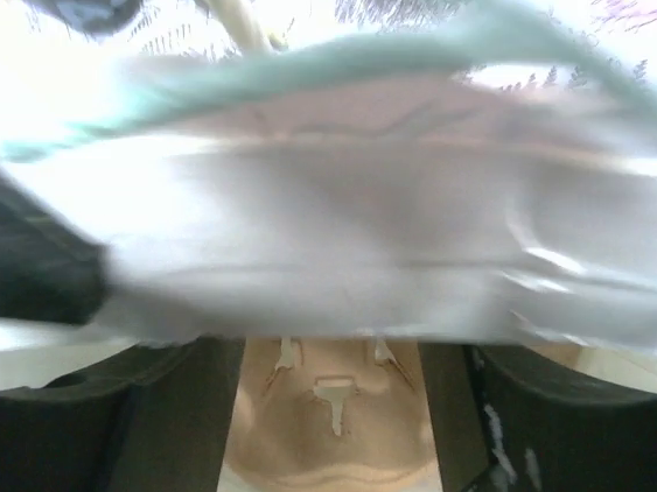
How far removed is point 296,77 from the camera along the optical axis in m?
0.298

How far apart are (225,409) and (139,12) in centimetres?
29.4

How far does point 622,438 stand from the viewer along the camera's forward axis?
0.157 ft

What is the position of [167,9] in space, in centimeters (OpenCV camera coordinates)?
(-11.0, -16.1, 30.8)

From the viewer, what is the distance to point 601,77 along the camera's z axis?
27.8cm

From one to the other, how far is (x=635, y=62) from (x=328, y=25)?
0.194 meters

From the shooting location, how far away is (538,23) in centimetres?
28.2

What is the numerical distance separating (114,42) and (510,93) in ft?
0.875

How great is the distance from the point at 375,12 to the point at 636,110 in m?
0.173

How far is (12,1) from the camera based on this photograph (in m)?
0.319

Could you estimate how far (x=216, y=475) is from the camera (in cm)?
11.8

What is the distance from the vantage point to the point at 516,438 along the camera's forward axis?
0.070 metres

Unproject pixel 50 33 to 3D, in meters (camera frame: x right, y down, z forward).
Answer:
(-0.194, -0.149, 0.317)

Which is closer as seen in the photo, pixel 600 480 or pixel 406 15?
pixel 600 480

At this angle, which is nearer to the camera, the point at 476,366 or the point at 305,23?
the point at 476,366

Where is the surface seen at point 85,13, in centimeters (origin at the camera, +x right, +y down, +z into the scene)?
(-14.9, -14.3, 27.8)

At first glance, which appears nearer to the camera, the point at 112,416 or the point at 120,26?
the point at 112,416

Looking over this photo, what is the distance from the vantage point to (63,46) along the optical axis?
0.317 metres

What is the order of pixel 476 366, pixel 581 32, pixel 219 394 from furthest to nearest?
1. pixel 581 32
2. pixel 219 394
3. pixel 476 366

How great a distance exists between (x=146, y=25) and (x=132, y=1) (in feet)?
0.053

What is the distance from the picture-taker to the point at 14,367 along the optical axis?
0.297m

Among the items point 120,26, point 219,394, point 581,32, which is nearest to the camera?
point 219,394

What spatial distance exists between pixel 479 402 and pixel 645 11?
307mm
